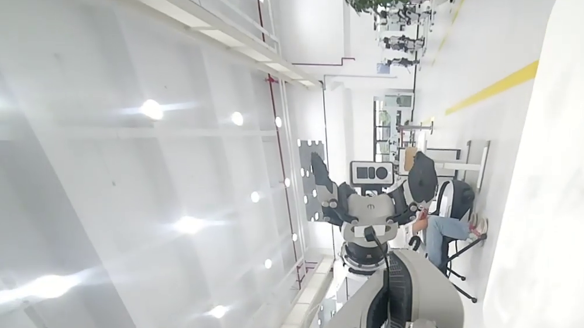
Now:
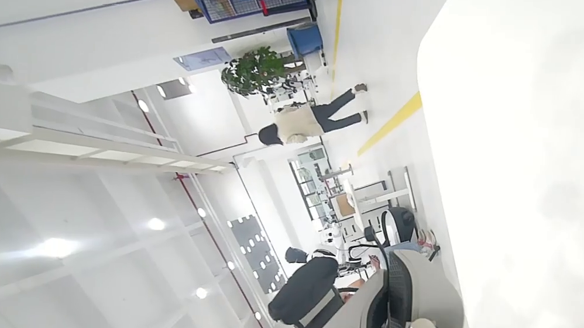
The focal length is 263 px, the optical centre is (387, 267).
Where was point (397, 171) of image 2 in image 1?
[478, 143]
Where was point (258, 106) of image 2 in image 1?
[366, 28]
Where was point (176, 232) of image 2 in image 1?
[251, 133]
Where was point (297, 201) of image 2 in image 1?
[367, 143]
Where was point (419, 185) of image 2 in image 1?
[494, 166]
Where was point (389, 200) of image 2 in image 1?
[456, 171]
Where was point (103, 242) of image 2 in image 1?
[190, 119]
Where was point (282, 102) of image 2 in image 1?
[391, 31]
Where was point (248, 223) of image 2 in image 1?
[316, 148]
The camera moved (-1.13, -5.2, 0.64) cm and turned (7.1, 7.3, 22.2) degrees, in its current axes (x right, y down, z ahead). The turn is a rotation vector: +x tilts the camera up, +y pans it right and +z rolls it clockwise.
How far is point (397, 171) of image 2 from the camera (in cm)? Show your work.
In image 1: (478, 143)
Lens distortion: small
With the camera's turn undone = (478, 143) rotated by (-7.1, -7.3, -22.2) degrees = (396, 166)
Disparity in y = 166 - 171 = -5 px, too small to triangulate
Depth by eye: about 293.7 cm
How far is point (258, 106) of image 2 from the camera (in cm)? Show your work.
In image 1: (366, 28)
Lens distortion: small
With the camera's turn undone = (366, 28) rotated by (-7.1, -7.3, -22.2) degrees = (258, 103)
Disparity in y = 103 - 106 = -3 px, too small to triangulate
Depth by eye: about 588.2 cm
